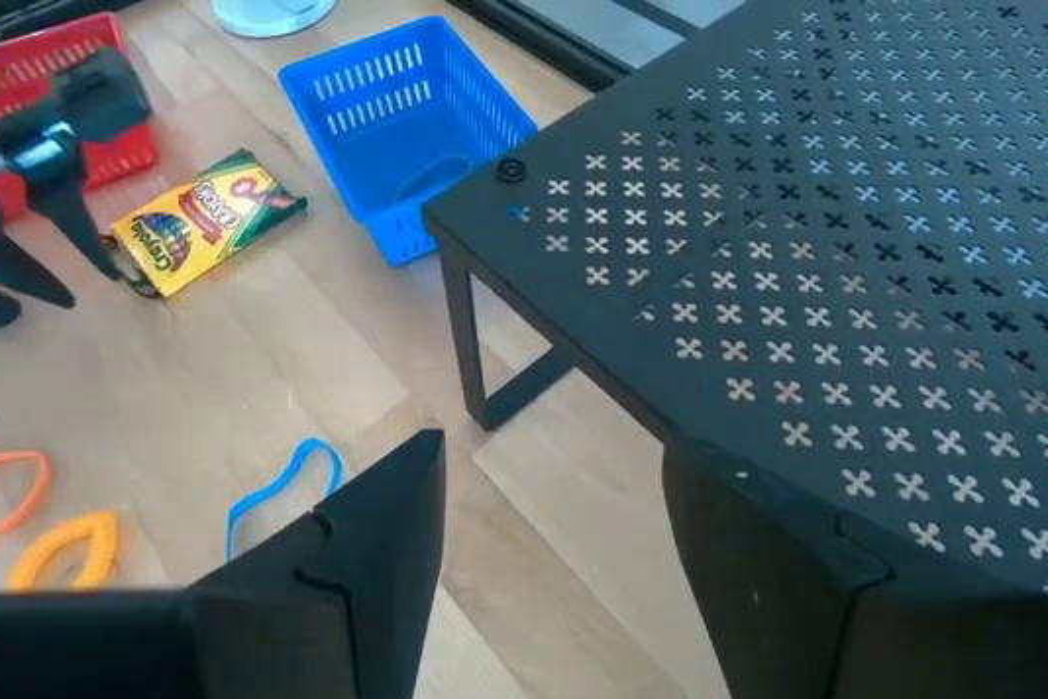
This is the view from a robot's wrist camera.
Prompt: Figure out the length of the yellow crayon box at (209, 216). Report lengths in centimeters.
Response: 9.9 cm

